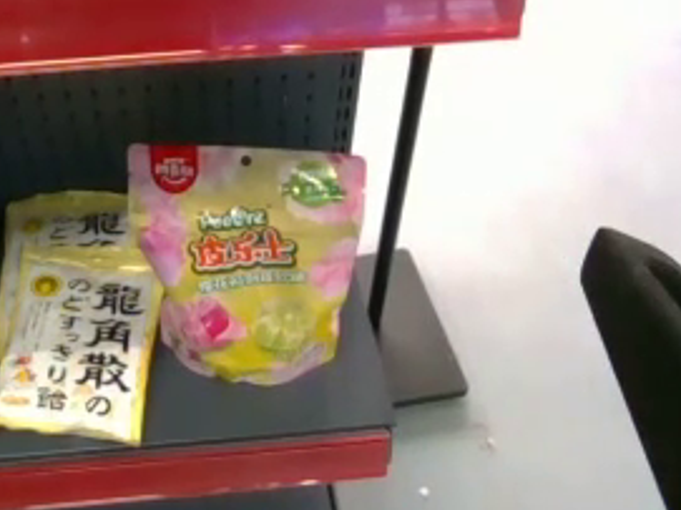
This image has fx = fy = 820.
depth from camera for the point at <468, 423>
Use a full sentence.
The z-distance from the camera to the point at <468, 423> is 1.31 meters.
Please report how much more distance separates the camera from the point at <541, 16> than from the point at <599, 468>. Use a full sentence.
The depth of the point at <541, 16> exceeds that of the point at <599, 468> by 0.69 meters.
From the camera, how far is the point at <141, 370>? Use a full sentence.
Looking through the camera, the point at <141, 370> is about 0.67 meters away.
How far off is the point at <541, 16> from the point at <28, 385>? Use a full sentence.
The point at <541, 16> lies at a distance from the point at <28, 385> of about 1.63 meters.
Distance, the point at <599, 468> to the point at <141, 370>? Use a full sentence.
From the point at <599, 468> to the point at <141, 370> it is 0.85 meters.
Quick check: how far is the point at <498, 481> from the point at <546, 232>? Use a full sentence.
In the real scene, the point at <498, 481> and the point at <546, 232> are separated by 0.51 meters, point to point.
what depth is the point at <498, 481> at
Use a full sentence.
The point at <498, 481> is at a depth of 1.25 meters.
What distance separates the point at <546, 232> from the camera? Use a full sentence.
The range from the camera to the point at <546, 232> is 1.58 meters.
